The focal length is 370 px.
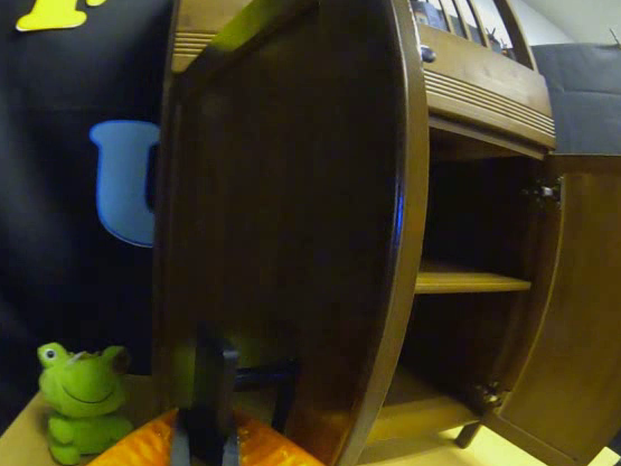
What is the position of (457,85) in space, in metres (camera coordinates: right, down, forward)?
(0.204, -0.209, 0.403)

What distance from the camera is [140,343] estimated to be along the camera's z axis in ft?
2.44

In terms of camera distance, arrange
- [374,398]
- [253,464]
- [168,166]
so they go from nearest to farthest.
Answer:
[253,464] → [374,398] → [168,166]

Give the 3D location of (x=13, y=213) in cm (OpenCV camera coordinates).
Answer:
(-62.2, -5.8, 57.0)

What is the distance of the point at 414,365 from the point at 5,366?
101.4 cm

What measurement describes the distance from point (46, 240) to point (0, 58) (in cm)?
52.3

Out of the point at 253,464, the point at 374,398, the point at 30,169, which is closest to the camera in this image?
the point at 253,464

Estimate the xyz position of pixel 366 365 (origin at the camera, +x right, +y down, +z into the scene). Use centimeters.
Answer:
(2.0, 4.7, 10.8)

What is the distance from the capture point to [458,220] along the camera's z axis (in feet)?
2.30

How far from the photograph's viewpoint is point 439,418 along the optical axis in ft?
1.83

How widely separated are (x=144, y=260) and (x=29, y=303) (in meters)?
0.31

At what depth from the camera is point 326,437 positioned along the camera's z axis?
0.12 meters

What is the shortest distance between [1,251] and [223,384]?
786 millimetres

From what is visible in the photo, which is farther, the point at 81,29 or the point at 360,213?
the point at 81,29

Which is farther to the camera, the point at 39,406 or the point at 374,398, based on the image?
the point at 39,406

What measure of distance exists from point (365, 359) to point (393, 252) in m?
0.04

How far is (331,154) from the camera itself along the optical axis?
12.7cm

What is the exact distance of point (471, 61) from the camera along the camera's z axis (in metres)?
0.41

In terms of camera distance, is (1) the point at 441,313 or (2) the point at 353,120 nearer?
(2) the point at 353,120

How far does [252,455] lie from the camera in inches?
3.53

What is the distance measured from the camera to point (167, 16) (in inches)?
26.65

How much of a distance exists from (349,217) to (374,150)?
0.087ft

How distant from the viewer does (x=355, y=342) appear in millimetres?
113
